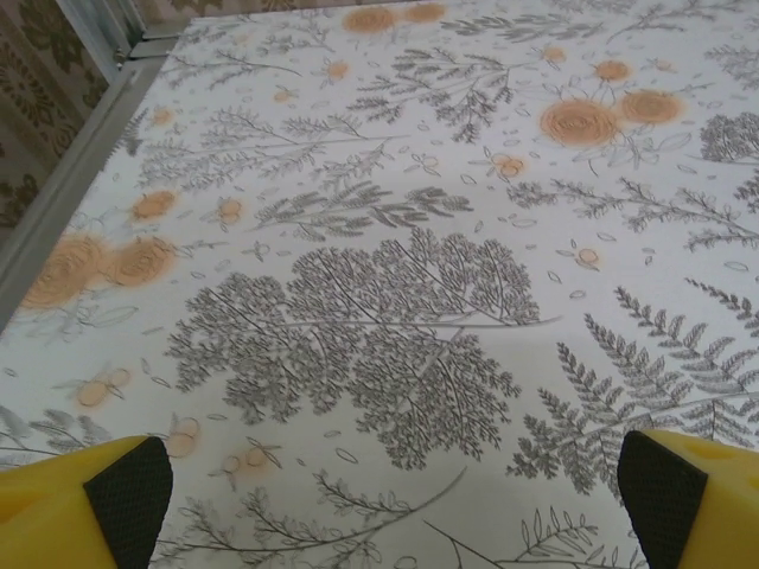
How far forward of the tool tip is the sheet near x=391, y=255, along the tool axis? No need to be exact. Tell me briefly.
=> 0.13 m ahead.
